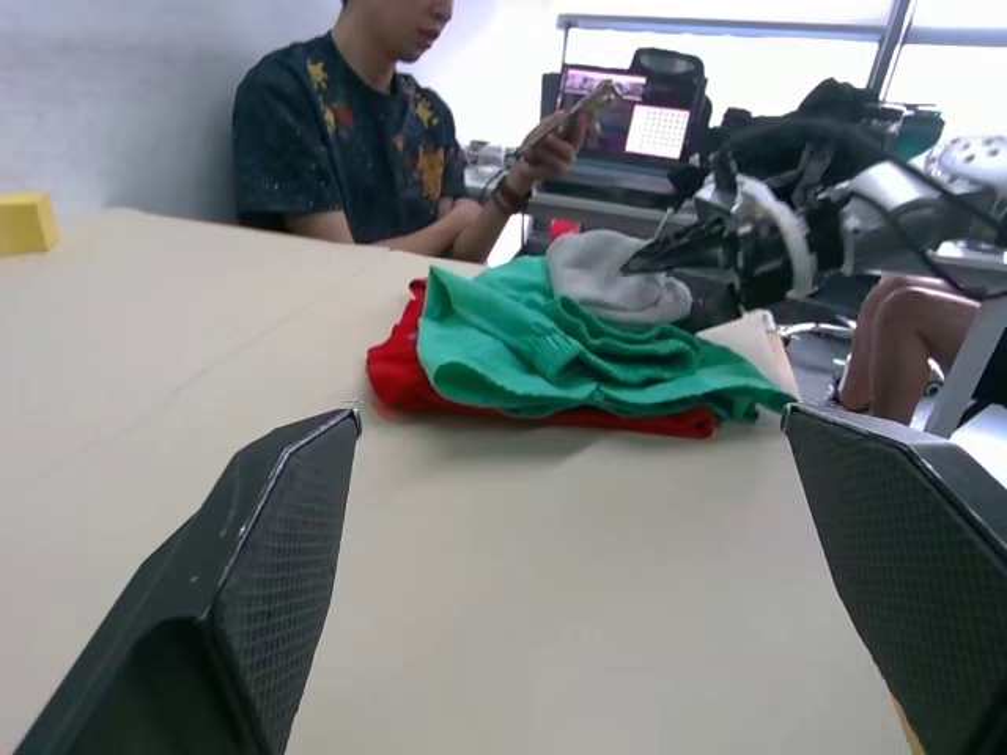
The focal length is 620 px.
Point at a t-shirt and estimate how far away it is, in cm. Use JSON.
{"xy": [323, 142], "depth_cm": 89.1}
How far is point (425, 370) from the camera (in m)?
0.361
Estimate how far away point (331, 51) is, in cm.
90.9
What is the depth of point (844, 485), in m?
0.084
